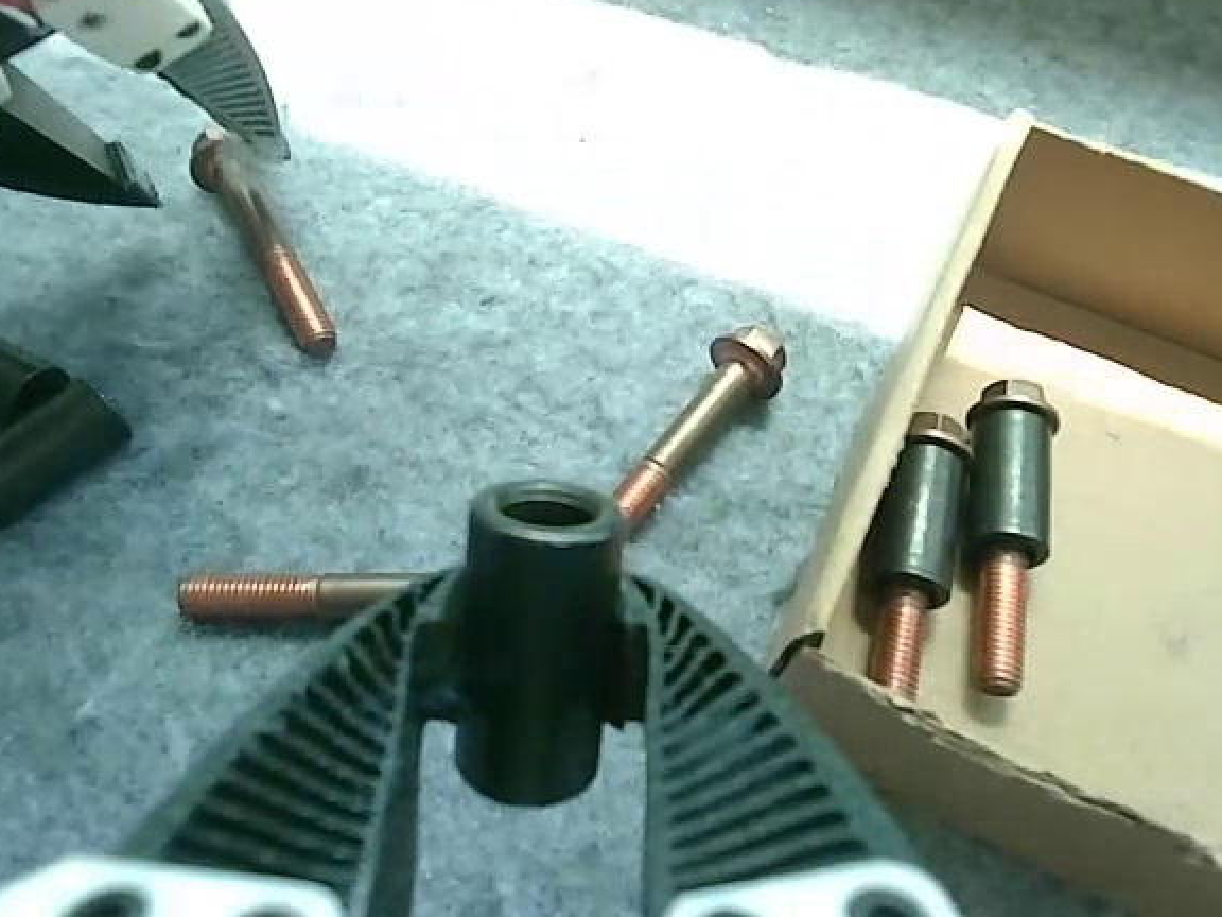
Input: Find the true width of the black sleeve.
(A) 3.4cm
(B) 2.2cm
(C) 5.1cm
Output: B
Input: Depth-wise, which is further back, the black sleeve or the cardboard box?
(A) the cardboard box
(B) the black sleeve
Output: A
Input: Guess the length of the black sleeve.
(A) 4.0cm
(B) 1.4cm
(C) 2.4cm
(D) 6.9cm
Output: A
